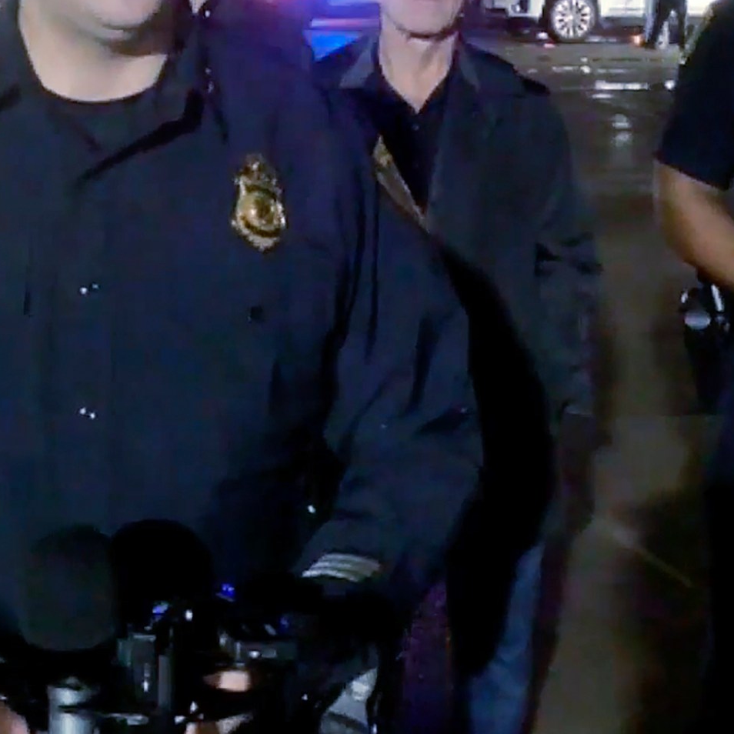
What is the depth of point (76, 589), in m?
1.48
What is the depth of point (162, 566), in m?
1.71
